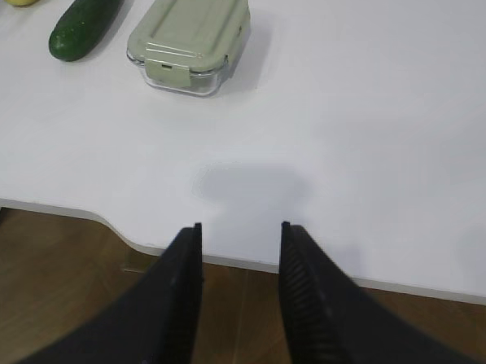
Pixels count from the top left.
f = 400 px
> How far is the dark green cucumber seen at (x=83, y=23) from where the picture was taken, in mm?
Looks like 453 mm.
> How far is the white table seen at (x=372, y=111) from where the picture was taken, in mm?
Looks like 427 mm.
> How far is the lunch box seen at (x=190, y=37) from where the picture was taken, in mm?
Looks like 399 mm.
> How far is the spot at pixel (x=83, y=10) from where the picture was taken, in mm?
Looks like 459 mm.
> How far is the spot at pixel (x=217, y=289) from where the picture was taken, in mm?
Looks like 1194 mm.
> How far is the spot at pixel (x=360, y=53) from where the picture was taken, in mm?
Looks like 477 mm.
